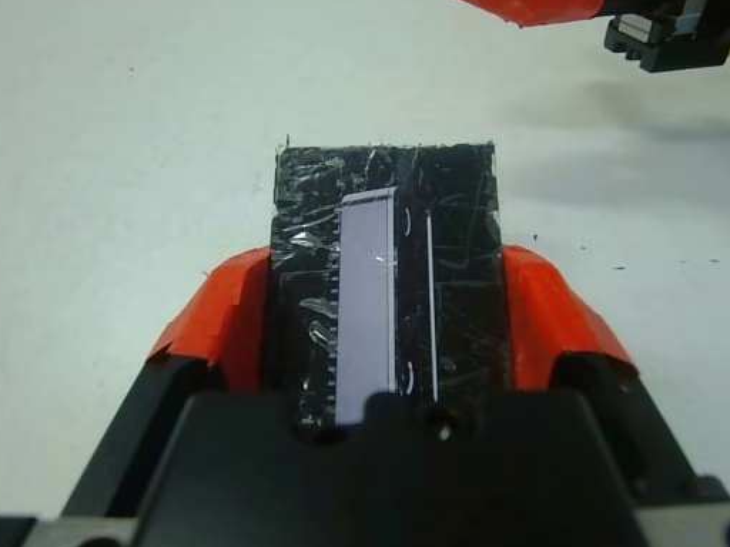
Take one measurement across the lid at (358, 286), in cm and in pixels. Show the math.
Real size ≈ 5.9 cm
Edges: (268, 288), (503, 284)
Apparent size = √((503 - 268)² + (288 - 284)²) = 235 px
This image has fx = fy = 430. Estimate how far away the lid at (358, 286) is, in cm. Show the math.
Distance = focal length × real size / apparent size = 430 × 5.9 / 235 = 10.8 cm
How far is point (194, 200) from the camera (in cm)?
17.9
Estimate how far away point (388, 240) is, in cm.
11.0
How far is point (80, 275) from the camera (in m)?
0.159
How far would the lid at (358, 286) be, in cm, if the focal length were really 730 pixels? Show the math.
Distance = focal length × real size / apparent size = 730 × 5.9 / 235 = 18.3 cm
